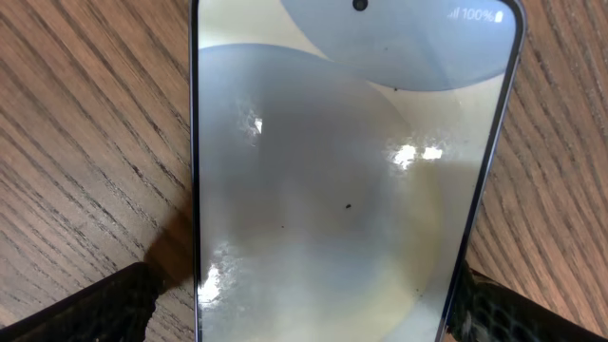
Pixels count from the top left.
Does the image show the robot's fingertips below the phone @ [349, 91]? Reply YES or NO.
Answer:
YES
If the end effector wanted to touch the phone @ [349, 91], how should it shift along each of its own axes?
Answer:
0.5 inches to the right, 2.2 inches up, 0.4 inches forward
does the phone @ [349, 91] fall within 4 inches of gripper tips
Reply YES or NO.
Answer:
YES
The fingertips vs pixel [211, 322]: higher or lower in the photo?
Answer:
higher
